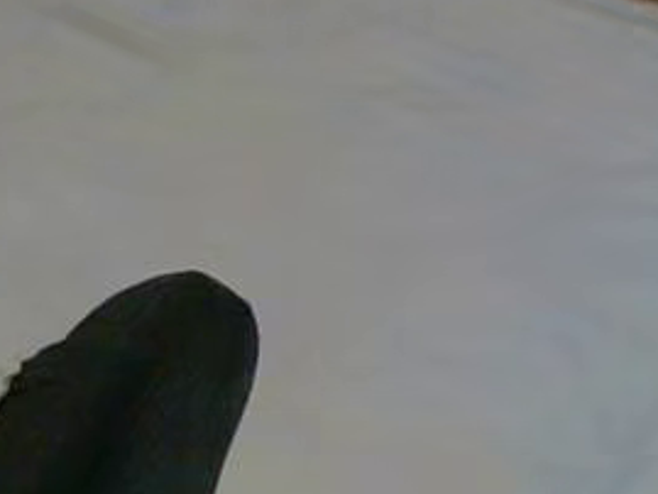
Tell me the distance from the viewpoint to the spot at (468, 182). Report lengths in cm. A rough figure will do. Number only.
46
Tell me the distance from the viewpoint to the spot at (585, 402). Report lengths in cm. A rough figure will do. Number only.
34
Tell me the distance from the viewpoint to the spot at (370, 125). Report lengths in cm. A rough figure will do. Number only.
50
